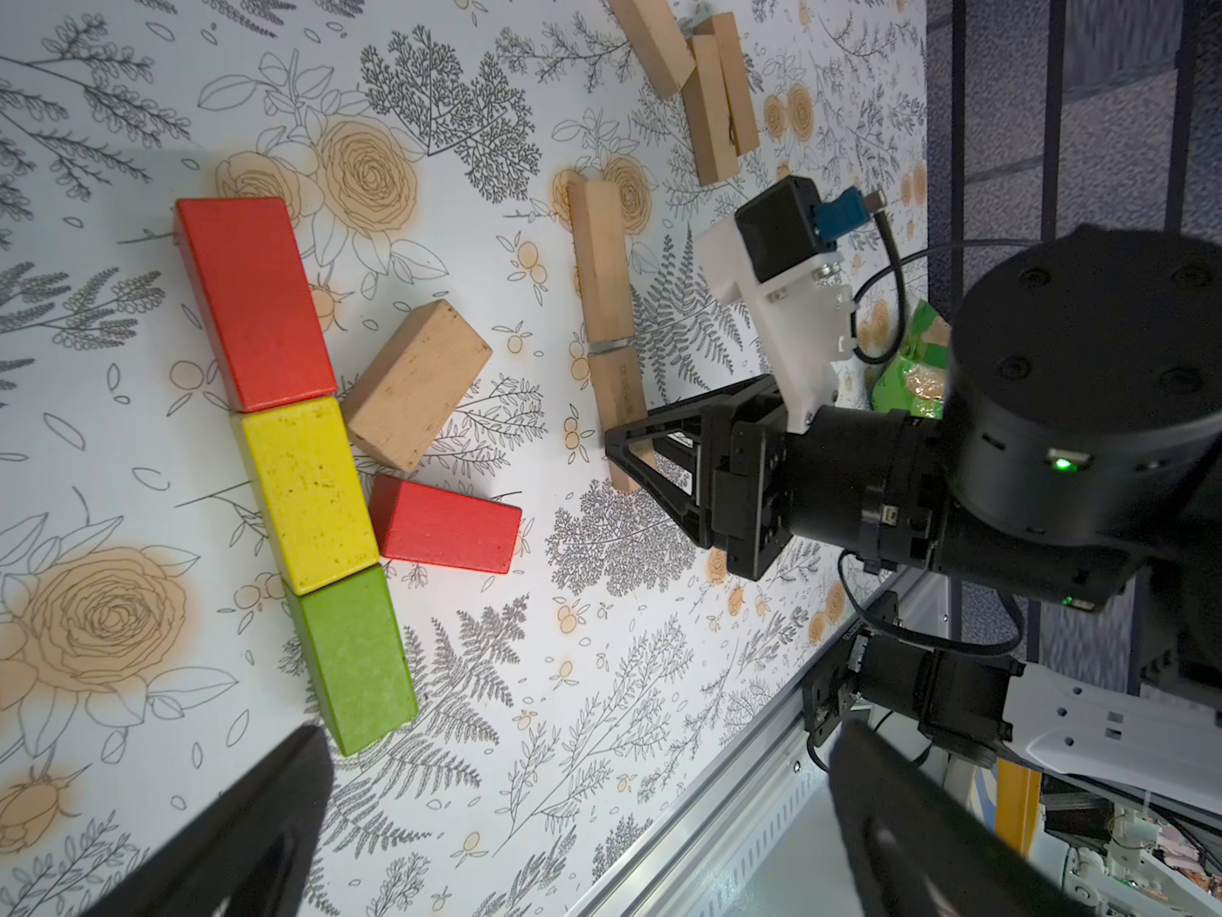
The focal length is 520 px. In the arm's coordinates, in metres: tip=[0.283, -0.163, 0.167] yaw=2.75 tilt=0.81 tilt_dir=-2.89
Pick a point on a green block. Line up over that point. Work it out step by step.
Green block: pixel (352, 656)
Where the gripper would land: (359, 599)
Error right in the picture ≈ -0.003 m
Error up in the picture ≈ -0.020 m
Picture right, in the arm's axes = (cos(yaw), sin(yaw)) = (cos(2.75), sin(2.75)) = (-0.924, 0.382)
Picture up, in the arm's axes = (-sin(yaw), cos(yaw)) = (-0.382, -0.924)
Move = error right × picture right + error up × picture up = -0.003 × (-0.924, 0.382) + (-0.020) × (-0.382, -0.924) = (0.010, 0.017) m
Target = tip + move = (0.283, -0.163) + (0.010, 0.017) = (0.293, -0.146) m
Distance to move = √(0.010² + 0.017²) = 0.01972 m
Lined up before moving (within 0.02 m)? 0.01972 < 0.02, so yes
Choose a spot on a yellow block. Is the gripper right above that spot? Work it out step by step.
Yellow block: pixel (308, 491)
Where the gripper would land: (359, 599)
Error right in the picture ≈ -0.017 m
Error up in the picture ≈ 0.037 m
Picture right, in the arm's axes = (cos(yaw), sin(yaw)) = (cos(2.75), sin(2.75)) = (-0.924, 0.382)
Picture up, in the arm's axes = (-sin(yaw), cos(yaw)) = (-0.382, -0.924)
Move = error right × picture right + error up × picture up = -0.017 × (-0.924, 0.382) + 0.037 × (-0.382, -0.924) = (0.002, -0.041) m
Target = tip + move = (0.283, -0.163) + (0.002, -0.041) = (0.285, -0.204) m
Distance to move = √(0.002² + (-0.041)²) = 0.041 m
Lined up (within 0.02 m)? 0.041 ≥ 0.02, so no
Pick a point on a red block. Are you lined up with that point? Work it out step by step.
Red block: pixel (253, 302)
Where the gripper would land: (359, 599)
Error right in the picture ≈ -0.033 m
Error up in the picture ≈ 0.093 m
Picture right, in the arm's axes = (cos(yaw), sin(yaw)) = (cos(2.75), sin(2.75)) = (-0.924, 0.382)
Picture up, in the arm's axes = (-sin(yaw), cos(yaw)) = (-0.382, -0.924)
Move = error right × picture right + error up × picture up = -0.033 × (-0.924, 0.382) + 0.093 × (-0.382, -0.924) = (-0.005, -0.099) m
Target = tip + move = (0.283, -0.163) + (-0.005, -0.099) = (0.278, -0.262) m
Distance to move = √((-0.005)² + (-0.099)²) = 0.099 m
Lined up (within 0.02 m)? 0.099 ≥ 0.02, so no
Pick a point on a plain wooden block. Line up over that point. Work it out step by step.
Plain wooden block: pixel (415, 384)
Where the gripper would land: (359, 599)
Error right in the picture ≈ 0.020 m
Error up in the picture ≈ 0.073 m
Picture right, in the arm's axes = (cos(yaw), sin(yaw)) = (cos(2.75), sin(2.75)) = (-0.924, 0.382)
Picture up, in the arm's axes = (-sin(yaw), cos(yaw)) = (-0.382, -0.924)
Move = error right × picture right + error up × picture up = 0.020 × (-0.924, 0.382) + 0.073 × (-0.382, -0.924) = (-0.046, -0.060) m
Target = tip + move = (0.283, -0.163) + (-0.046, -0.060) = (0.237, -0.223) m
Distance to move = √((-0.046)² + (-0.060)²) = 0.076 m
Lined up before moving (within 0.02 m)? 0.076 ≥ 0.02, so no
